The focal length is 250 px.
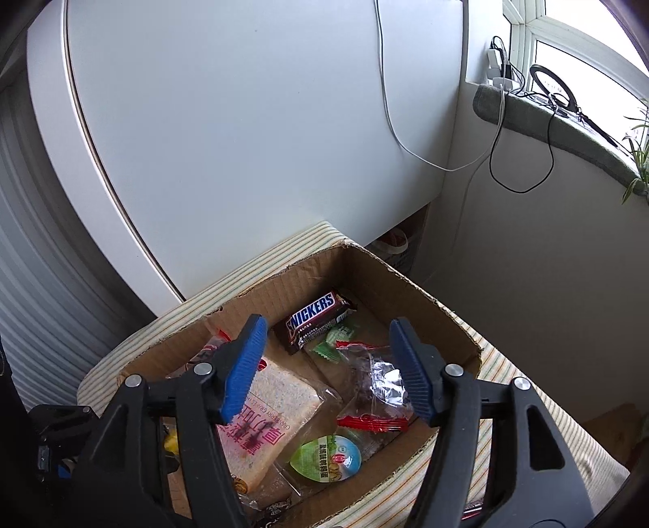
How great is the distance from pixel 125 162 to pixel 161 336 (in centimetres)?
19.3

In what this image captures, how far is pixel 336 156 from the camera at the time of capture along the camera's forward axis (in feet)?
1.037

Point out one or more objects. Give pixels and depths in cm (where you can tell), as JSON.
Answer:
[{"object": "windowsill", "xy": [560, 126]}, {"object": "wrapped bread slice", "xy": [270, 410], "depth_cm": 15.1}, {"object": "green-lidded cup", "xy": [327, 457], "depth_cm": 13.7}, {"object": "white cabinet", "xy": [243, 142], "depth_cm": 22.5}]

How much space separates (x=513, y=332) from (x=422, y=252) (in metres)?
0.394

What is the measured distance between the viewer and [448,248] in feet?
2.141

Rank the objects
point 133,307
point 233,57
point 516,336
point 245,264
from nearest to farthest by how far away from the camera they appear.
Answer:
1. point 233,57
2. point 245,264
3. point 133,307
4. point 516,336

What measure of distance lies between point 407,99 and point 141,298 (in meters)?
0.465

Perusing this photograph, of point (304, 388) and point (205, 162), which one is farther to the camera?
point (205, 162)

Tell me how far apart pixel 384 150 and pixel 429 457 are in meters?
0.406

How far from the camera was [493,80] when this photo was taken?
1.186 feet

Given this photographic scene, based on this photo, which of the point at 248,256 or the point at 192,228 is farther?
the point at 248,256

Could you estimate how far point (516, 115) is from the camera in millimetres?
326

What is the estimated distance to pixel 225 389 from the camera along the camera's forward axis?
0.067 metres

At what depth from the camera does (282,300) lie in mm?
228

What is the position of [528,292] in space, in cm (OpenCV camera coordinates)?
(51.1, 8.9, 46.9)

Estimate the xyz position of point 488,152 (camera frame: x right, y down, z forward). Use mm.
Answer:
(353, -226, 421)

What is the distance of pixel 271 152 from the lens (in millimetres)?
253

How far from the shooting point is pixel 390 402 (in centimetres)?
15.8
